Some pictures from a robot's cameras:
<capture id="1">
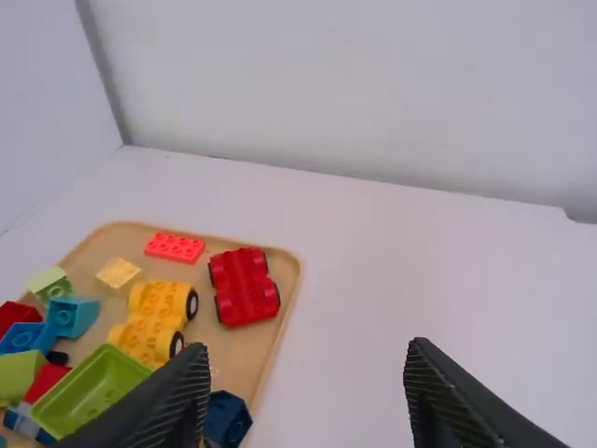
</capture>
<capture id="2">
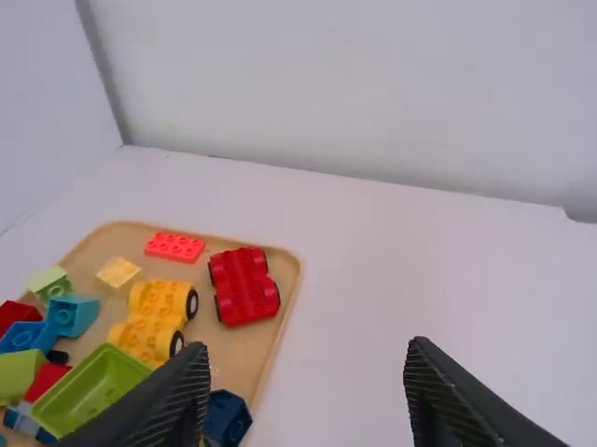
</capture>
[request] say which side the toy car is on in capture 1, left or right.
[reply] left
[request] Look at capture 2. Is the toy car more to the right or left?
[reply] left
